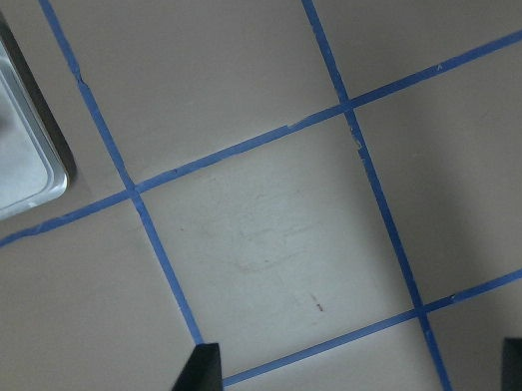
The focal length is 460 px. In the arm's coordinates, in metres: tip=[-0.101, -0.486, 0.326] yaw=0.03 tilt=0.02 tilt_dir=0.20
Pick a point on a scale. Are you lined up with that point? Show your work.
Scale: pixel (25, 159)
Where the gripper would land: (329, 205)
Gap right in the image ≈ -0.291 m
Gap up in the image ≈ 0.059 m
Image right, in the arm's axes = (cos(yaw), sin(yaw)) = (cos(0.03), sin(0.03)) = (1.000, 0.030)
Image up, in the arm's axes = (-sin(yaw), cos(yaw)) = (-0.030, 1.000)
Move = gap right * image right + gap up * image up = -0.291 * (1.000, 0.030) + 0.059 * (-0.030, 1.000) = (-0.293, 0.050) m
New position = tip + move = (-0.101, -0.486) + (-0.293, 0.050) = (-0.394, -0.436) m
Length of the move = sqrt((-0.293)^2 + 0.050^2) = 0.297 m
Lined up (within 0.02 m)? 0.297 >= 0.02, so no
